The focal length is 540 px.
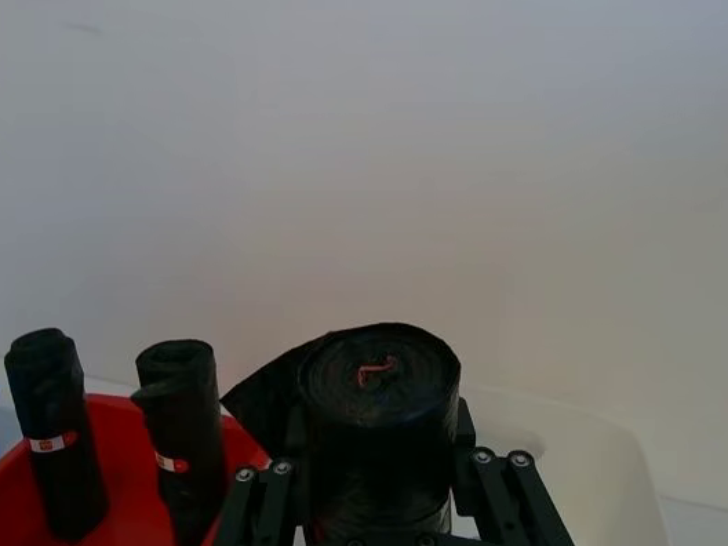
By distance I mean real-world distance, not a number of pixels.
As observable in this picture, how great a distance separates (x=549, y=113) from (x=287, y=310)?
268 mm

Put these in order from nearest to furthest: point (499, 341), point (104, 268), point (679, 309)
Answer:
1. point (679, 309)
2. point (499, 341)
3. point (104, 268)

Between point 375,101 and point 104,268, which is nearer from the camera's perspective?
point 375,101

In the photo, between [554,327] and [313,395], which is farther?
[554,327]

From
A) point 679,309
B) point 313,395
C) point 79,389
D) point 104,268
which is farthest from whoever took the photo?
point 104,268

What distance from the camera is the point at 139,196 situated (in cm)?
47.5

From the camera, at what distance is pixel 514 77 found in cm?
36.2

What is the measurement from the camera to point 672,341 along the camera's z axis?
403 mm

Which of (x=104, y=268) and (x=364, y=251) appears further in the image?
(x=104, y=268)

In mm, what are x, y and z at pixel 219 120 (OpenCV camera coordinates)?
(-115, -122, 430)

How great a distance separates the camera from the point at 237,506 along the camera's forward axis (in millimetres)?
132

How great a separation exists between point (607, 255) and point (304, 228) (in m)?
0.234

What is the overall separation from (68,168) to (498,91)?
37.8 cm

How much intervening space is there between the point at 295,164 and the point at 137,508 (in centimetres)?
29.7

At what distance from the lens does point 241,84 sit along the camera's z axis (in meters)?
0.413

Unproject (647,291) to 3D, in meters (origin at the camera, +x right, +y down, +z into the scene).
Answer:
(0.206, 0.013, 0.393)

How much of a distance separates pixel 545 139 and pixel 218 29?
0.834 ft

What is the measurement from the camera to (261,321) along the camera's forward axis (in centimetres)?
49.6

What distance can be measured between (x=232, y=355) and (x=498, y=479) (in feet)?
1.369

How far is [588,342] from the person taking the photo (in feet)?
1.382

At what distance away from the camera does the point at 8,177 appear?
0.502 meters

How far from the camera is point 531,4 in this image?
0.342m

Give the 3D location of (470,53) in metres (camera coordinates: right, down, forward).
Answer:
(0.073, -0.150, 0.363)
